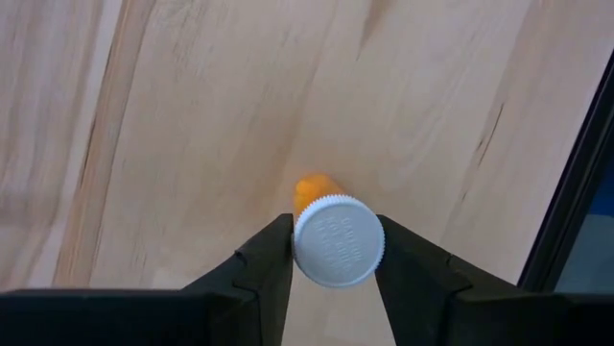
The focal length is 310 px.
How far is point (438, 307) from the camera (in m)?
0.062
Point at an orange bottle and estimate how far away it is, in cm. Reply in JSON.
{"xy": [331, 235], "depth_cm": 8.8}
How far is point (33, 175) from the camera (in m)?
0.146
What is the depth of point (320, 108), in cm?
15.4
